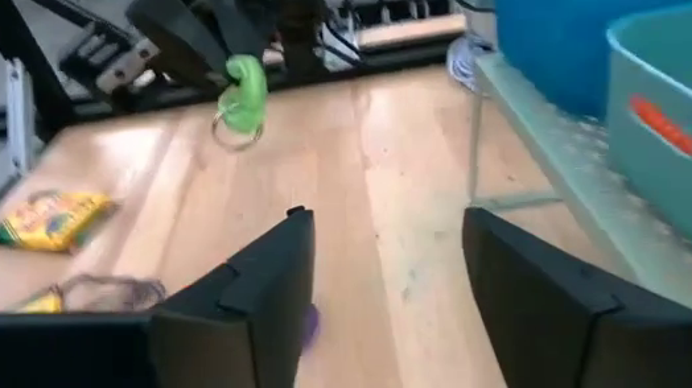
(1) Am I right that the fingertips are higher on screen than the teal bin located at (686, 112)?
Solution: No.
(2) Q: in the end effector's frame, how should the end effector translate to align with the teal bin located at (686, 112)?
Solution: Right by 9.7cm / up by 2.0cm.
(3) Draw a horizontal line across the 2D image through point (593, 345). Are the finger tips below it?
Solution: No.
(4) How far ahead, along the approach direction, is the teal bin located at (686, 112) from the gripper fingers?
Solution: Roughly 3.4cm.
